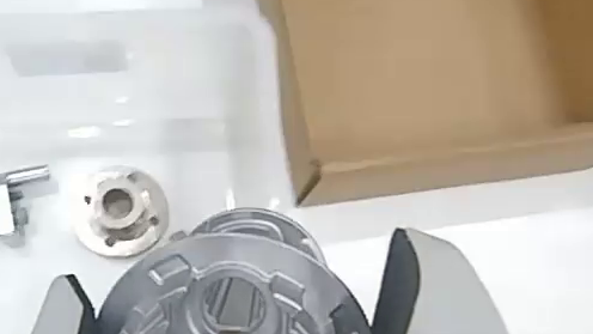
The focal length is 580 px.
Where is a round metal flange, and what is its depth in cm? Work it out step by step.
Location: (121, 208)
Endpoints: (72, 211), (167, 211)
Size in the image = 167 − 72 = 95 px
Actual size ≈ 5.8 cm
Depth = focal length × actual size / size in the image = 580 × 5.8 / 95 = 35.4 cm
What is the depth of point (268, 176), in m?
0.285
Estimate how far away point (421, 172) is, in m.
0.337
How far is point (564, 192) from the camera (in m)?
0.386
